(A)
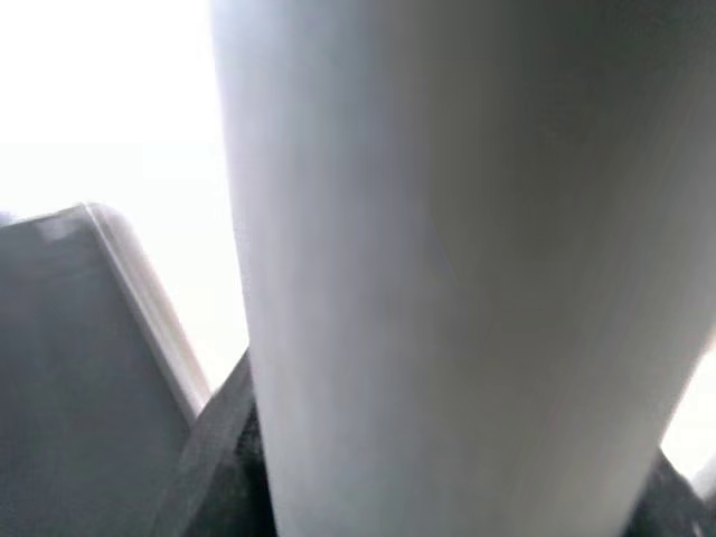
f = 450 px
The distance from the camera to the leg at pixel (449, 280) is 45 mm.
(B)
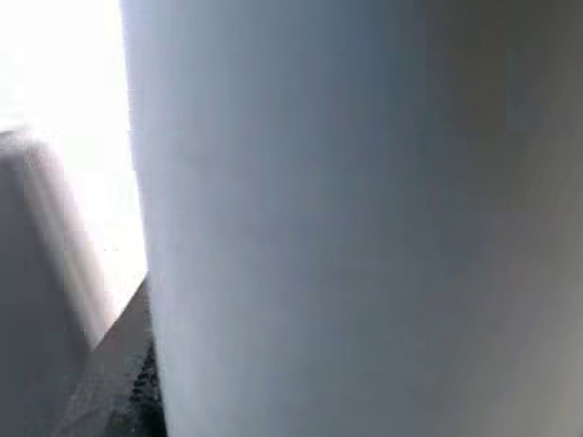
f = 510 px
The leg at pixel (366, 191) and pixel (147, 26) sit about 25 mm from each other.
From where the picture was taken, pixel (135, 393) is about 64 mm away.
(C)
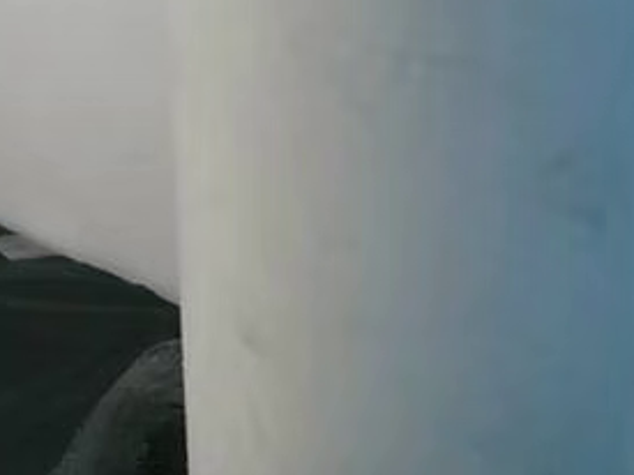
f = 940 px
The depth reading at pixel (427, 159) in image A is 41 mm.
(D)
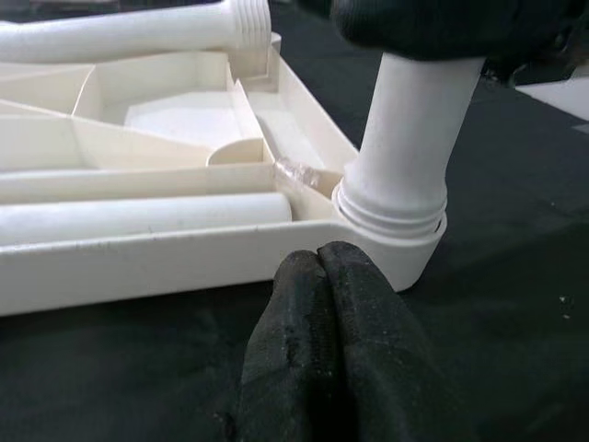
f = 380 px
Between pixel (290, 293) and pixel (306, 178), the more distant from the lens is pixel (306, 178).
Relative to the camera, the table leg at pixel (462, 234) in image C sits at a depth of 53 mm.
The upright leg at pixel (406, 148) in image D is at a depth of 151 mm.
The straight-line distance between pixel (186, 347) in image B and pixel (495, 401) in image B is 35 mm.
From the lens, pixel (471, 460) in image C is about 55 mm away.
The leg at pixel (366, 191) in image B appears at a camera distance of 46 mm.
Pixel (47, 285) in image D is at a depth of 156 mm.
